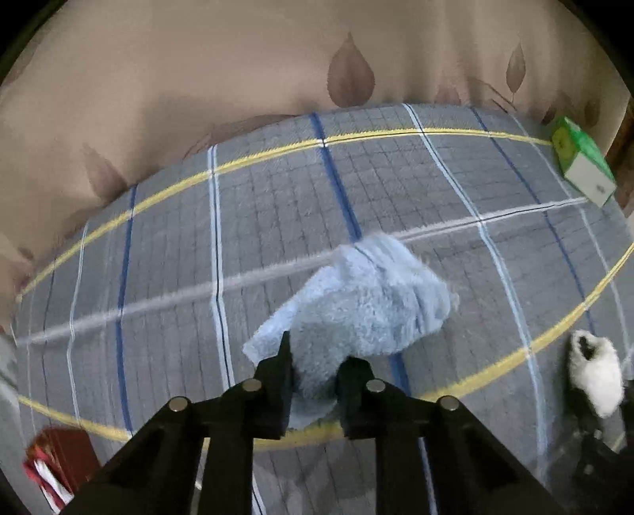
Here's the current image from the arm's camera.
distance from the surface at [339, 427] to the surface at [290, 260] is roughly 11 centimetres
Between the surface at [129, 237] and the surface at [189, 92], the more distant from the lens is the surface at [129, 237].
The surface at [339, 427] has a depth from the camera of 12 centimetres.
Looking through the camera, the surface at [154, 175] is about 21 centimetres away.
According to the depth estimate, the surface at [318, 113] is 20 centimetres from the camera.
